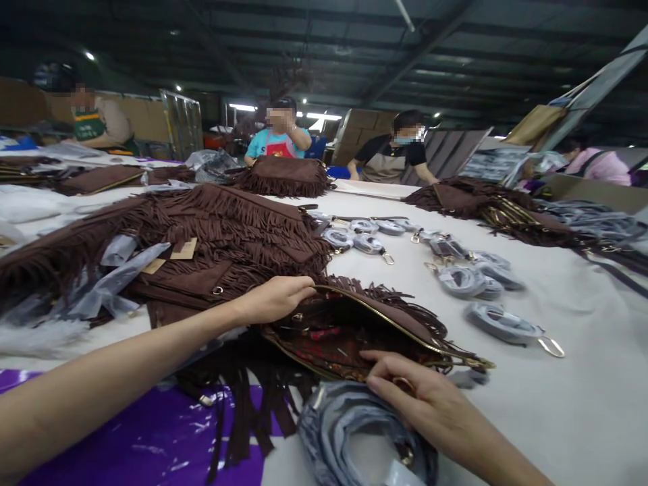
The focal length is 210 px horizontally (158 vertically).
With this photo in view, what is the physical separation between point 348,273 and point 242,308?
0.327 metres

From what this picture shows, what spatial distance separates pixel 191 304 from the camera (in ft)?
1.020

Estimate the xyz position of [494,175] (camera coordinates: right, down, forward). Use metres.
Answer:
(1.754, -0.951, 2.633)

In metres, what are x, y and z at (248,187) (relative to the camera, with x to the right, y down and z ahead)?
(-0.358, -0.350, 0.948)

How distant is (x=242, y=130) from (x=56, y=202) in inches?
24.59

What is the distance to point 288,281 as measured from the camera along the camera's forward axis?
0.944 ft

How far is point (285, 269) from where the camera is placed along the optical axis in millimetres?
432

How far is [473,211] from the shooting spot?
45.93 inches

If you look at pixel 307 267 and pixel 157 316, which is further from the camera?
pixel 307 267

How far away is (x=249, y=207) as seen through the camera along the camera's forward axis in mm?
501

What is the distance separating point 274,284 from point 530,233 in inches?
45.17

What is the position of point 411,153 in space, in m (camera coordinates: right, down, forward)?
(0.646, -0.917, 1.786)

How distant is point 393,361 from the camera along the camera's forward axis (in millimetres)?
264

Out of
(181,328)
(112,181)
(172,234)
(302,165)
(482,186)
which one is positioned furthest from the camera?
(482,186)

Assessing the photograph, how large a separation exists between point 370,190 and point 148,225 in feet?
4.002

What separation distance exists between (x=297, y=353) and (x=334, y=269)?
0.273 metres

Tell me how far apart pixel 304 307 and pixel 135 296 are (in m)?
0.287

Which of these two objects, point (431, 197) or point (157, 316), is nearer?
point (157, 316)

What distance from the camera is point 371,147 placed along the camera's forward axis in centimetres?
177.8

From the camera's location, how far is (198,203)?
43.3cm

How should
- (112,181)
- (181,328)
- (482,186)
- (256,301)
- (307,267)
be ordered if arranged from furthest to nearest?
(482,186) > (112,181) > (307,267) > (256,301) > (181,328)

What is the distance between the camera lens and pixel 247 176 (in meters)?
0.963

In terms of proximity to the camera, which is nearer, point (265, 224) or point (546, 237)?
point (265, 224)
